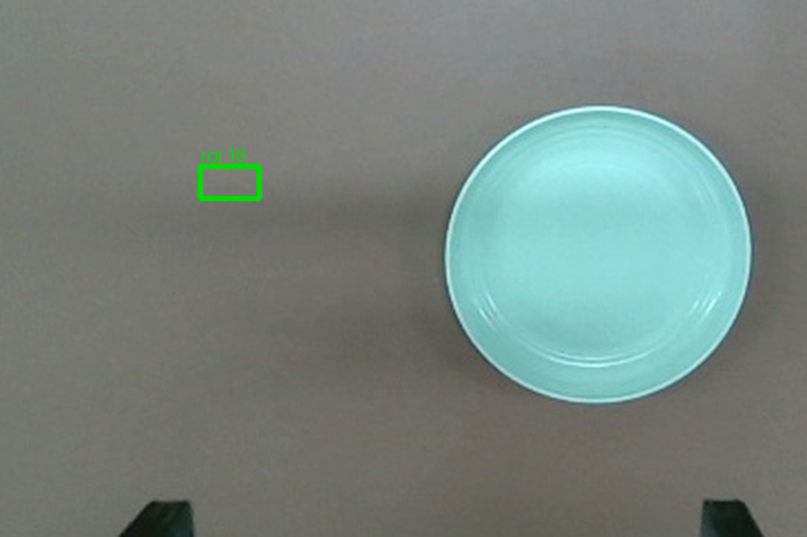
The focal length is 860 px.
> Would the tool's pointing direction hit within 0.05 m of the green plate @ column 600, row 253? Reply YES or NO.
NO
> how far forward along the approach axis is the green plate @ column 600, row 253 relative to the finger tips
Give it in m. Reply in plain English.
I'd say 0.409 m.
